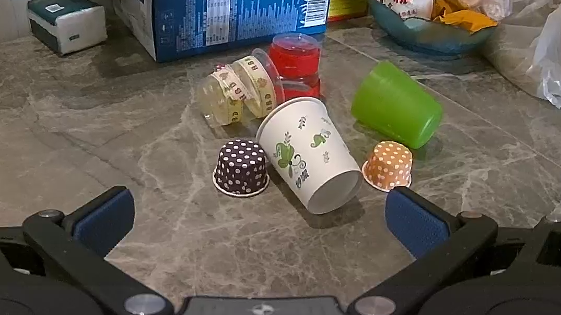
<question>If the green plastic cup @ x=390, y=101 were pushed sideways until it fit snugly against the white paper cup @ x=298, y=136, which way would it travel in the photo, left or right?</question>
<answer>left</answer>
<question>Which side of the image is free of the green plastic cup @ x=390, y=101, left or right?</question>
<answer>left</answer>
